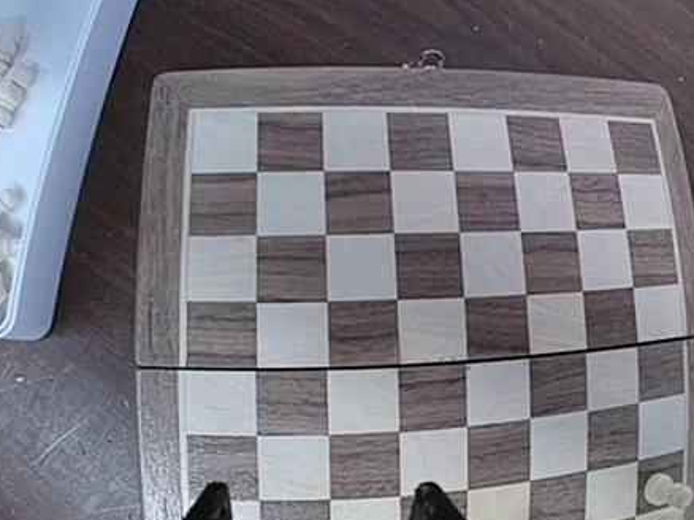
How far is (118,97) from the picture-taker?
0.877 feet

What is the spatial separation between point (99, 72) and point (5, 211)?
0.294 feet

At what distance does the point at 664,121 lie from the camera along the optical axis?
26.5cm

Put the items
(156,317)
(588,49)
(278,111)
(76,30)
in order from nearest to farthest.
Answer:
(156,317) < (278,111) < (76,30) < (588,49)

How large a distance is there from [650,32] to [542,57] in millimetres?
97

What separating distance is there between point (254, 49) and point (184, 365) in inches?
6.75

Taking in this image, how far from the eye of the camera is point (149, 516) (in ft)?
0.69

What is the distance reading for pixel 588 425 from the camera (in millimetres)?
233

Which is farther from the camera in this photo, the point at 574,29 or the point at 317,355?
the point at 574,29

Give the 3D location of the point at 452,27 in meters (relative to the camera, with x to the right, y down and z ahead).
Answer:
(0.063, -0.134, 0.290)

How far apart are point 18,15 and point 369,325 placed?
281 mm

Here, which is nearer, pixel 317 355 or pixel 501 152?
pixel 317 355

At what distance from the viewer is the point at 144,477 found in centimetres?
21.5

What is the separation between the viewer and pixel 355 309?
0.23 meters

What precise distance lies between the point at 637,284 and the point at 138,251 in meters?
0.24

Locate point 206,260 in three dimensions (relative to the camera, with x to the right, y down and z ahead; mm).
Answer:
(-62, 1, 232)

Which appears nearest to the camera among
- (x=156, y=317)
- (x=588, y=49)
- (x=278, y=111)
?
(x=156, y=317)

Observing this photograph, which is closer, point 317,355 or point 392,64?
point 317,355

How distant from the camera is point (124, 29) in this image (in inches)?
10.57

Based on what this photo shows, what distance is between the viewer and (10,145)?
254 millimetres

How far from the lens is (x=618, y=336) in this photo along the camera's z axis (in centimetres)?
24.1

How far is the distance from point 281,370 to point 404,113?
0.434 feet

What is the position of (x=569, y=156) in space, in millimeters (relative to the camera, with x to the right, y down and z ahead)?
(114, -51, 255)
